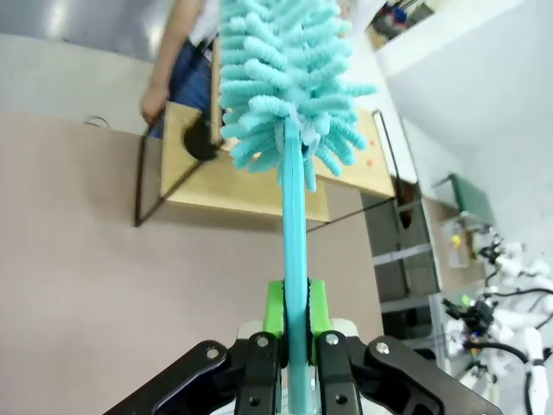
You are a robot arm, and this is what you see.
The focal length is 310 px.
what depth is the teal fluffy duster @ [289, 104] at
Around 12.6 centimetres.
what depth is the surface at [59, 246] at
Around 48.0 centimetres.
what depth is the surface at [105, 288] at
Around 51.6 centimetres.
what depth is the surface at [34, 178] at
Around 47.5 centimetres.
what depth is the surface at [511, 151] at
Around 275.3 centimetres.
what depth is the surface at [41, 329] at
Around 41.1 centimetres.
